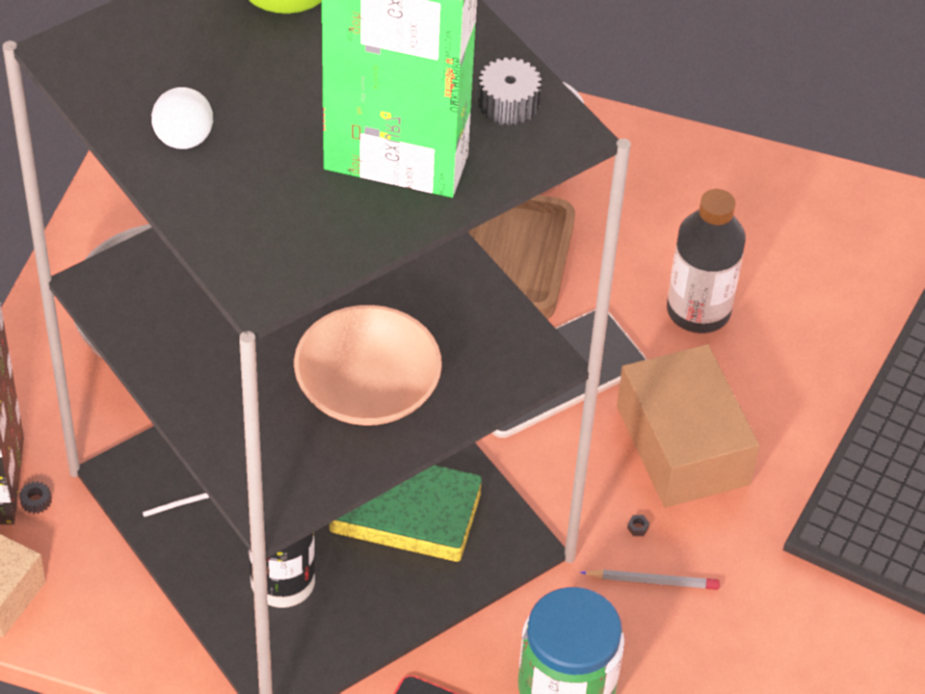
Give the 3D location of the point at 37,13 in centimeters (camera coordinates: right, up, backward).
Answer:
(-64.0, 50.2, -369.5)

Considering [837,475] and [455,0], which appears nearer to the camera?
[455,0]

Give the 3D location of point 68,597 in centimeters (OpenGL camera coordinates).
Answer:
(-32.1, -20.4, -200.5)

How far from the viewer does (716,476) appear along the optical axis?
206.8cm

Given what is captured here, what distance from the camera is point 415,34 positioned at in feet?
4.927

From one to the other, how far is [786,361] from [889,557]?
225 millimetres

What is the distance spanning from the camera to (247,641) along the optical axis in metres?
1.977

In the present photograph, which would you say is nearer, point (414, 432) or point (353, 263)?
point (353, 263)

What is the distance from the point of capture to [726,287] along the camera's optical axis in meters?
2.154

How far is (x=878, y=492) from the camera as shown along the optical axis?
2.080 meters

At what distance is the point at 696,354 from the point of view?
2.108 m

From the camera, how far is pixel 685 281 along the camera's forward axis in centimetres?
215.4

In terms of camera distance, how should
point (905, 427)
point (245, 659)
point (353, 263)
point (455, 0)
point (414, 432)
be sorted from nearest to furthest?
point (455, 0)
point (353, 263)
point (414, 432)
point (245, 659)
point (905, 427)

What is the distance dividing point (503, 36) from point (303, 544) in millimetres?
465

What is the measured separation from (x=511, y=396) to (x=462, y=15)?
0.420 m

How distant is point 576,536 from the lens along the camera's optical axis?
79.27 inches

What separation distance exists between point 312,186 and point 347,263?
7.0 cm

